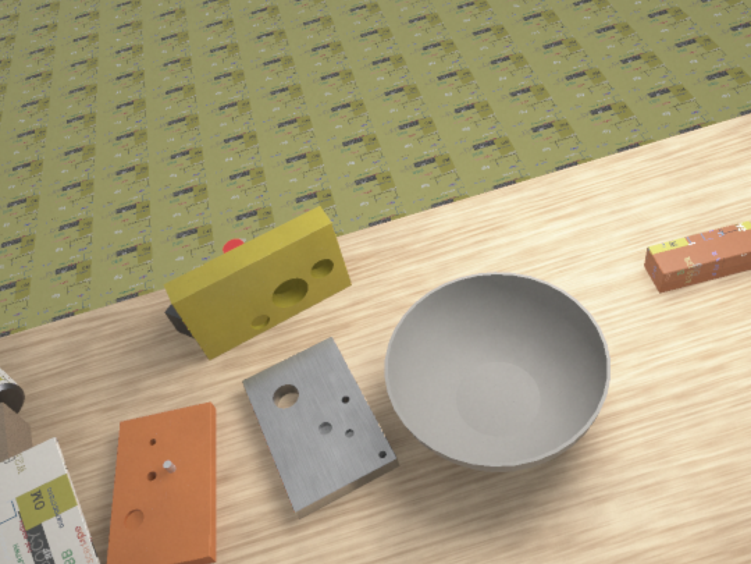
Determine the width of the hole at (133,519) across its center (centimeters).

about 1.9cm

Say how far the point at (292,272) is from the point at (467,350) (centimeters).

about 19.6cm

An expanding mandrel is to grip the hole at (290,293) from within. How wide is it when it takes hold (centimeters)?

about 4.1cm

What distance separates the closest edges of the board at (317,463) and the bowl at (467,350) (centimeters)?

about 3.2cm

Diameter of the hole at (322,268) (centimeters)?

about 2.7cm

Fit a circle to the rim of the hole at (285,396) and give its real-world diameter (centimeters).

about 2.7cm

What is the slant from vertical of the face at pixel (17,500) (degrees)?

about 67°

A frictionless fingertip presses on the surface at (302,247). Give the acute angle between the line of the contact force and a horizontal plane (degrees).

about 1°

